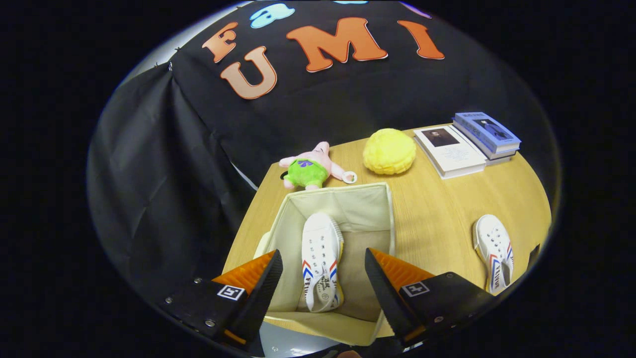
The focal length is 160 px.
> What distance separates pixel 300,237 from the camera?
Roughly 313 millimetres from the viewpoint.
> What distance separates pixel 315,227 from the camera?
Roughly 296 millimetres from the viewpoint.
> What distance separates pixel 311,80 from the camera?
Roughly 561 millimetres from the viewpoint.
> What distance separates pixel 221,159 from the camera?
Roughly 840 millimetres from the viewpoint.
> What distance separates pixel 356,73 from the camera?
Roughly 506 millimetres from the viewpoint.
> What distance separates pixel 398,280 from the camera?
Roughly 81 millimetres from the viewpoint.
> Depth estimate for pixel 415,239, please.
It's 291 millimetres away.
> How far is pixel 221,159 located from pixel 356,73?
The distance is about 891 millimetres.
